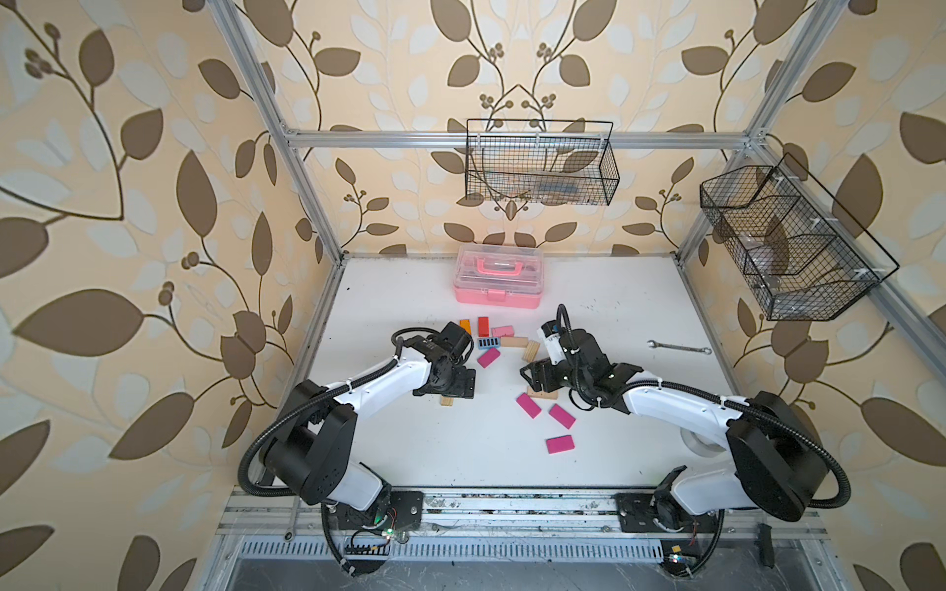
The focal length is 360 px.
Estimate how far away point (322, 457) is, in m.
0.433
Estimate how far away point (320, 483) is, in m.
0.439
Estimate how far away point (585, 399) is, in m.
0.663
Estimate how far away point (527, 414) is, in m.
0.888
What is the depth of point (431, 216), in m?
1.153
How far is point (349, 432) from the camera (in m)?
0.448
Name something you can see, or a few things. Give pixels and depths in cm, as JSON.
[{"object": "wooden block horizontal", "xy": [511, 341], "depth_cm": 101.6}, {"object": "pink plastic storage box", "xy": [502, 276], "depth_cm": 101.6}]
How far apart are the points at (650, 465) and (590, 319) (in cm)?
41.0
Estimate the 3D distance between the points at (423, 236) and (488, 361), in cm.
48.5
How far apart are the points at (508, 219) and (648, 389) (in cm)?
71.8
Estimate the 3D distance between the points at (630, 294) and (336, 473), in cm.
94.5
